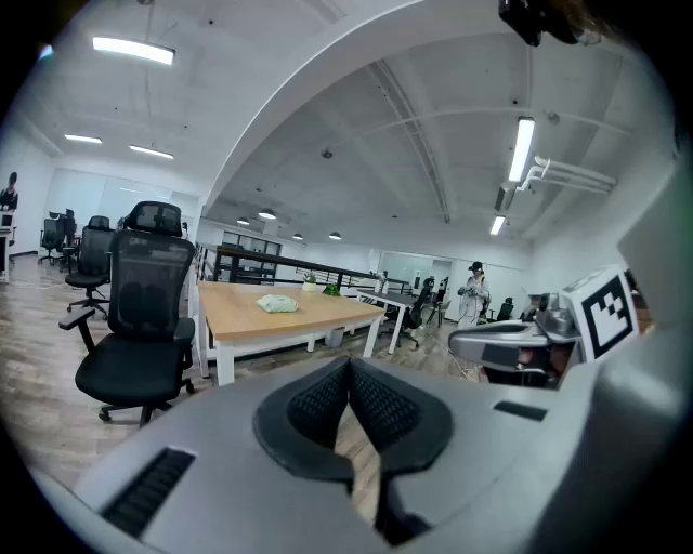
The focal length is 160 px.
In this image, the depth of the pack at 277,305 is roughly 0.724 m.
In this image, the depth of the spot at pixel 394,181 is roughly 3.813 m.
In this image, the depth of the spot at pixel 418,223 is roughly 5.531 m.
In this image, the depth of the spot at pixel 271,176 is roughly 4.249 m.
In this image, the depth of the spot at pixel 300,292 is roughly 1.347 m.
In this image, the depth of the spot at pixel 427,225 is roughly 5.417 m.
